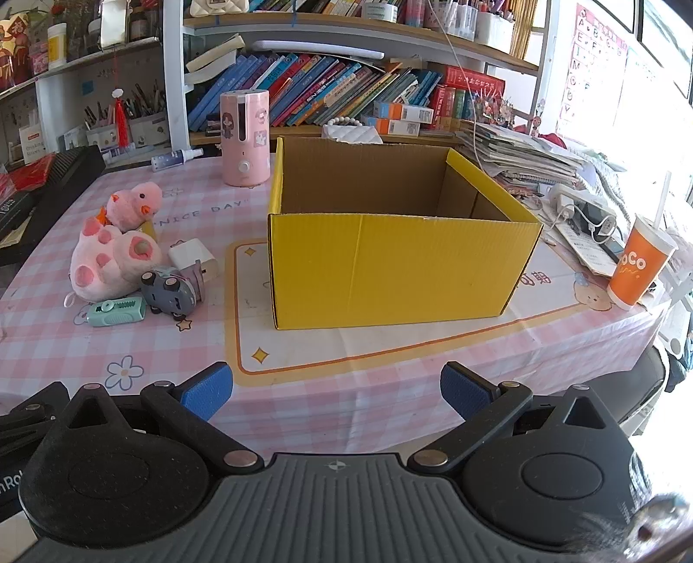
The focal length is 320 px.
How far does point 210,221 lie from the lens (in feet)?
1.403

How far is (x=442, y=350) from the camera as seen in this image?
0.932 feet

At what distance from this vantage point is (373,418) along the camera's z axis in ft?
0.932

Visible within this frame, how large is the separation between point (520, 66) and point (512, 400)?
986mm

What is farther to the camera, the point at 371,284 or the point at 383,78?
the point at 383,78

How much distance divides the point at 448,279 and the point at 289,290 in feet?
0.457

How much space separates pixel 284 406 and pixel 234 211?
31.2cm

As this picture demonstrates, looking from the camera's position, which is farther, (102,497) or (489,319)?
(489,319)

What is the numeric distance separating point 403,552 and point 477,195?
37.9 cm

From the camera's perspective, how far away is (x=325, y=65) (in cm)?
63.4

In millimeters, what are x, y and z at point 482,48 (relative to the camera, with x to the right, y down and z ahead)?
(367, -590, 575)

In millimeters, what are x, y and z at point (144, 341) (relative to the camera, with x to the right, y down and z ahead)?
(-177, 50, 262)

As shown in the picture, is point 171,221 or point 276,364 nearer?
point 276,364

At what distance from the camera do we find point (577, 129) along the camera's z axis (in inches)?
41.38

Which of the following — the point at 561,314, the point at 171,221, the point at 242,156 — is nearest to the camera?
the point at 561,314

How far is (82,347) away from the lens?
244 millimetres

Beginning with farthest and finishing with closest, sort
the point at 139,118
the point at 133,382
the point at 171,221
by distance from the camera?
the point at 139,118
the point at 171,221
the point at 133,382

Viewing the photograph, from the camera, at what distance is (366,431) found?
30.0 cm

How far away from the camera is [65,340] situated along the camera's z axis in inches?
9.70

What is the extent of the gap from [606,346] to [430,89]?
2.380ft

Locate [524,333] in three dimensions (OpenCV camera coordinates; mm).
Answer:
(206, 49, 304)

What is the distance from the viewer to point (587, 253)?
435 mm

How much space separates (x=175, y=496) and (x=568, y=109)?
163.5 centimetres
